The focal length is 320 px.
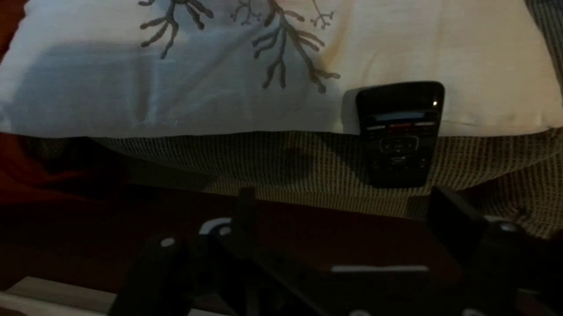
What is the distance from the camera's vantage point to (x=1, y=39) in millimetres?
354

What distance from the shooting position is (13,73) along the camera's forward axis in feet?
0.721

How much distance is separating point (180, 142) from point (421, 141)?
238mm

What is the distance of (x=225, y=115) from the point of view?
0.751 feet

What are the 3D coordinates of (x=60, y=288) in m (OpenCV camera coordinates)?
(-0.363, 0.208, 0.525)

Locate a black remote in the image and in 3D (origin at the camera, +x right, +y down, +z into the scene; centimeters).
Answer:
(398,132), at (7.9, -2.0, 22.4)

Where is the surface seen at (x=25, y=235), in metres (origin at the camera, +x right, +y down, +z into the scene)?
(-0.443, 0.128, 0.554)

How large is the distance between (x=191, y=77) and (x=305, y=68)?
78mm

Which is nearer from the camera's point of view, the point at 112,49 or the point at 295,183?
the point at 112,49

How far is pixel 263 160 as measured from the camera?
0.341 m

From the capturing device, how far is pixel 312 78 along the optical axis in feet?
0.725

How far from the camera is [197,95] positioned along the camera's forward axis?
0.222m

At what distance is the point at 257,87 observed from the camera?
22.1cm

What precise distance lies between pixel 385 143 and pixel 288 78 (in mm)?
85

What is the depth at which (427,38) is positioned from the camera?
8.57 inches

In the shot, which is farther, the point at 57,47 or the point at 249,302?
the point at 57,47

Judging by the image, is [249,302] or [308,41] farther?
[308,41]

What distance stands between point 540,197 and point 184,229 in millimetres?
489
